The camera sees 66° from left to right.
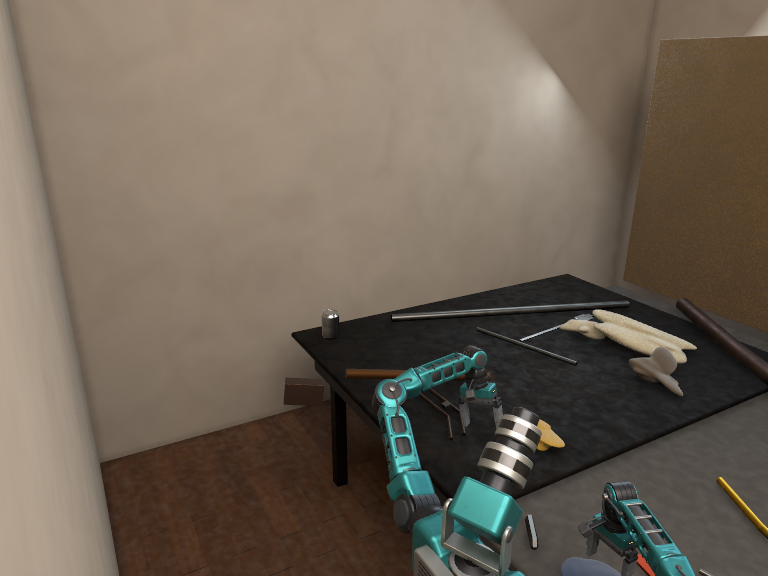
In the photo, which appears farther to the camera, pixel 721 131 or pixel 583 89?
pixel 583 89

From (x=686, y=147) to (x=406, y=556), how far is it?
272.6 cm

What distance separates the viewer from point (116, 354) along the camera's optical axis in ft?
10.365

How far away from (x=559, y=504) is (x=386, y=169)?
88.68 inches

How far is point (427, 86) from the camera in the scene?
3569 mm

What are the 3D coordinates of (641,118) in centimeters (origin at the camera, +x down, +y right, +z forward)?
(-128.0, 194.5, 449.6)

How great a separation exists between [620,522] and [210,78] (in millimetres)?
2647

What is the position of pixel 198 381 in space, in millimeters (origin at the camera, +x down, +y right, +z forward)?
(540, -1071, 3437)

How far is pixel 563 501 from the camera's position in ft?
6.486

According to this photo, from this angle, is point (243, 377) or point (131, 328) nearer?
point (131, 328)

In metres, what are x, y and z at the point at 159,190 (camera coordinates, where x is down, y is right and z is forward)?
(-0.493, -1.135, 3.009)

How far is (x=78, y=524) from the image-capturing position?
563 millimetres

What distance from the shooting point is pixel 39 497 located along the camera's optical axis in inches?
11.96

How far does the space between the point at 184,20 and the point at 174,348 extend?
5.544ft

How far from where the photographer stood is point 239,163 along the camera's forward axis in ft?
10.378

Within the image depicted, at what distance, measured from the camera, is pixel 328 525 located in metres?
2.861

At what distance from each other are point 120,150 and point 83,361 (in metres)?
1.105

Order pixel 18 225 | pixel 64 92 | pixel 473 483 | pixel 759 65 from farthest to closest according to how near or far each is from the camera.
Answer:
pixel 759 65, pixel 64 92, pixel 473 483, pixel 18 225

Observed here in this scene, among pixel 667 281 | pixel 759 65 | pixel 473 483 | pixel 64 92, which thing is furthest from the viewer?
pixel 667 281

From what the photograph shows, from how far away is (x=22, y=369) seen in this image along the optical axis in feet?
1.111

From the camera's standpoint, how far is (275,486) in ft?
10.249

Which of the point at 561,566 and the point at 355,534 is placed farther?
the point at 355,534

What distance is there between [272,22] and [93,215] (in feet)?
4.309
